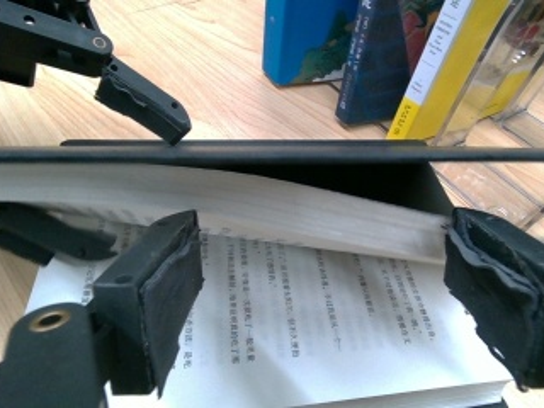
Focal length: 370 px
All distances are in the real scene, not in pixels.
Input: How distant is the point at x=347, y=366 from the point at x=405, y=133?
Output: 17.1 centimeters
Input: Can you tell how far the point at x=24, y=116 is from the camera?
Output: 26.2 centimeters
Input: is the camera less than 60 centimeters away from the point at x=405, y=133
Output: yep
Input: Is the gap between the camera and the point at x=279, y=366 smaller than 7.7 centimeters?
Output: nope
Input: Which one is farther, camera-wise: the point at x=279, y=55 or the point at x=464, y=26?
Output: the point at x=279, y=55
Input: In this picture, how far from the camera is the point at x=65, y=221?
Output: 16.6 centimeters
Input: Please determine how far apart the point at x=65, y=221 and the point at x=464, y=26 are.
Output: 22.3 centimeters
